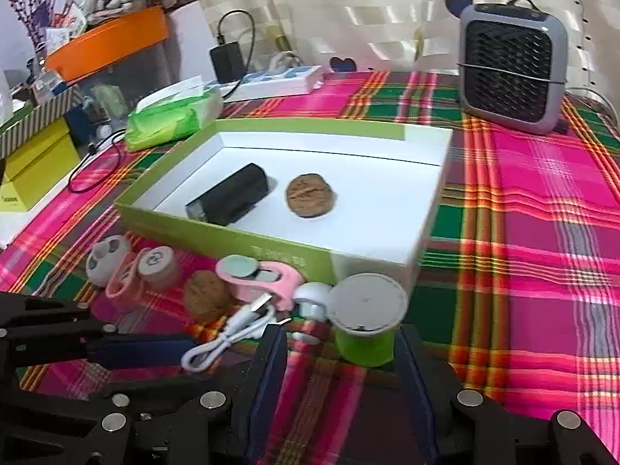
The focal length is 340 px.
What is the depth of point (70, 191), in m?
0.367
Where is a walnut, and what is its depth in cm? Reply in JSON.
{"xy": [310, 197], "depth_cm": 22.3}
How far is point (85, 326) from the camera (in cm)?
13.2
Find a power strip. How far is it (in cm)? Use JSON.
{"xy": [279, 80], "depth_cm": 45.0}
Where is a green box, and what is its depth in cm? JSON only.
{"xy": [251, 240], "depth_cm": 18.4}
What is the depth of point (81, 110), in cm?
51.2
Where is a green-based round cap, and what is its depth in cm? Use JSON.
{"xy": [367, 320], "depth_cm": 13.6}
